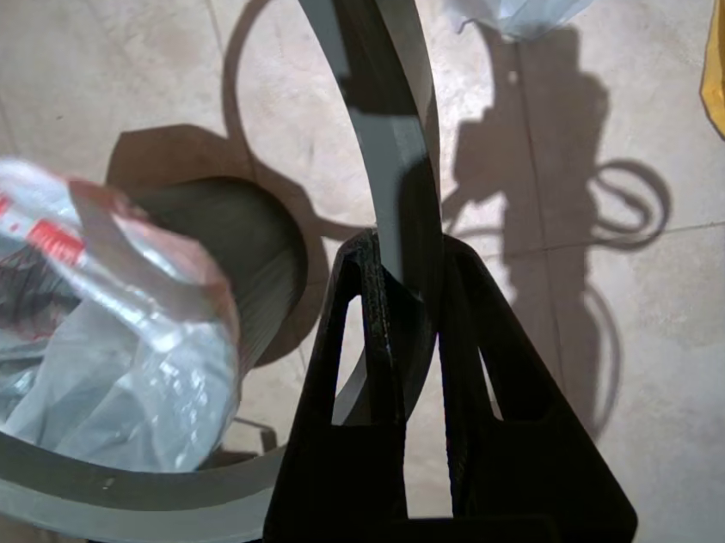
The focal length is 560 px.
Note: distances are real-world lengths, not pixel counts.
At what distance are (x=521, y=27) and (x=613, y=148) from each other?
15.6 cm

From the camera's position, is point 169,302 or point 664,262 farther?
point 664,262

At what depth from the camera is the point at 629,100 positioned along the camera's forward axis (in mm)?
527

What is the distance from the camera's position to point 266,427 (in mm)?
736

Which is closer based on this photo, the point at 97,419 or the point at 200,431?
the point at 200,431

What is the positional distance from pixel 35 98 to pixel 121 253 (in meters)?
0.444

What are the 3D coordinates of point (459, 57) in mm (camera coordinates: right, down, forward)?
(96, -212, 548)

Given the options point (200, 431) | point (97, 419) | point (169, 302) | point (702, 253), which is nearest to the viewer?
point (169, 302)

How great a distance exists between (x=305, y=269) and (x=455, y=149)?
8.53 inches

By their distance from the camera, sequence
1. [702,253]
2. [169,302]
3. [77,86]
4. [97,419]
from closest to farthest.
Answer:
[169,302]
[97,419]
[702,253]
[77,86]

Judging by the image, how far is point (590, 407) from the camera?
633mm

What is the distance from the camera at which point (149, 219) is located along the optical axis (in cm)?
38.7

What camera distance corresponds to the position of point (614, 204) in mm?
561

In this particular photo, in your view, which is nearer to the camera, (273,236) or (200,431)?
(200,431)

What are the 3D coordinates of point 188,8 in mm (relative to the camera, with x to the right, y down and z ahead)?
(-191, -289, 608)

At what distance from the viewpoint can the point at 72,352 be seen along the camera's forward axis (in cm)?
49.9

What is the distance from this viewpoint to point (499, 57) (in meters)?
0.540

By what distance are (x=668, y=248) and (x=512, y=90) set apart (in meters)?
0.227

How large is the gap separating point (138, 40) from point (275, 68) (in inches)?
6.87

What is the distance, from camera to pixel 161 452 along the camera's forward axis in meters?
0.437

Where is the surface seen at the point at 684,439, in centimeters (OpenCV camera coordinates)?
(36.3, 19.0, 61.8)

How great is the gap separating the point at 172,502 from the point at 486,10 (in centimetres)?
43.9

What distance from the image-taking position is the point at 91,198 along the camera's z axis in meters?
0.375
